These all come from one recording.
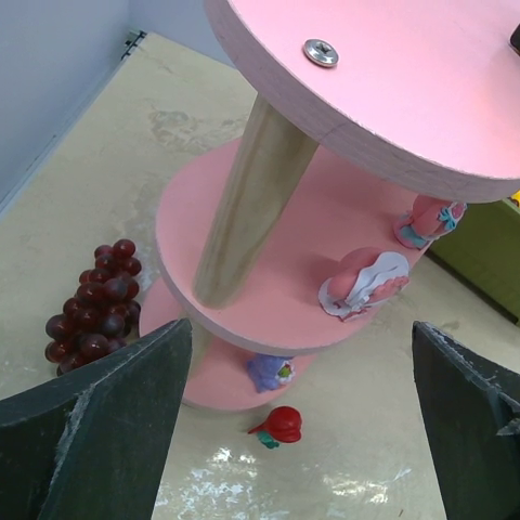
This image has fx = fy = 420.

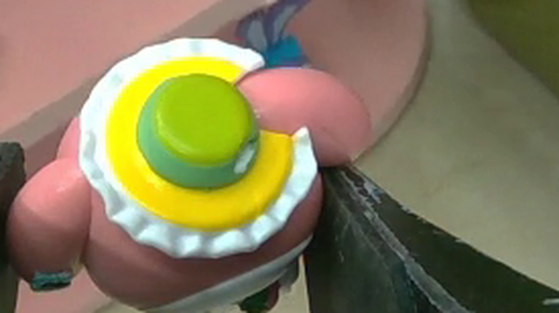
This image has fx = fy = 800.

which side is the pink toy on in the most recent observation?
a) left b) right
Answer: a
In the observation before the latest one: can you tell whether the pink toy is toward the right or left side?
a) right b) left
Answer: a
